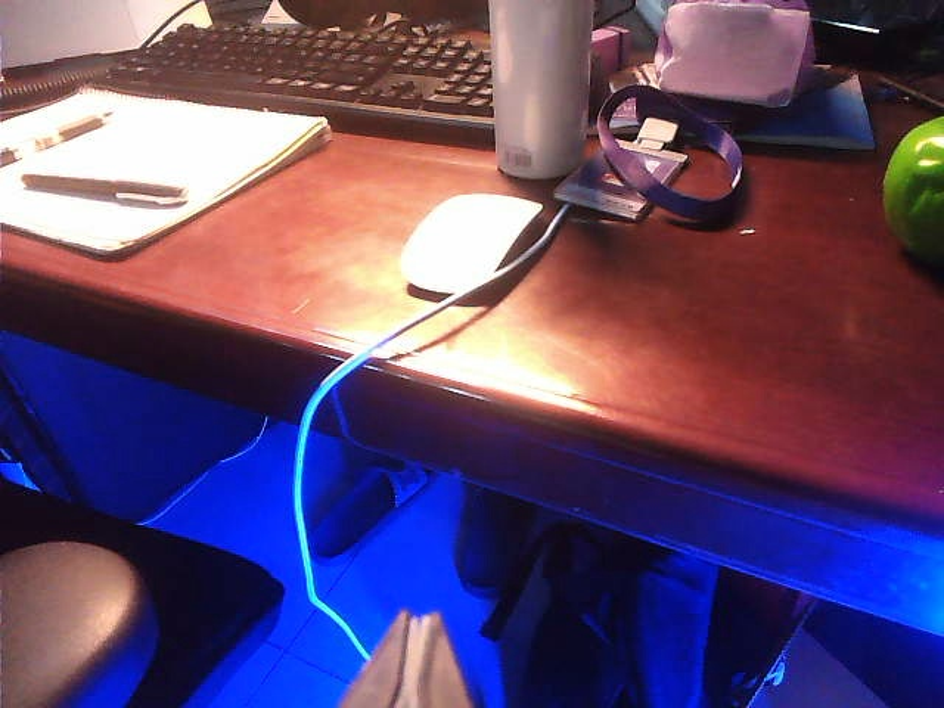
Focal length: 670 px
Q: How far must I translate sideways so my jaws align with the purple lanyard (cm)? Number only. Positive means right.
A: 10.1
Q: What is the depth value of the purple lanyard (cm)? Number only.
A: 44.9
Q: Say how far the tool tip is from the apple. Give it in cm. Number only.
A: 35.0
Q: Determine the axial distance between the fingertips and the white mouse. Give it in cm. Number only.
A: 30.2
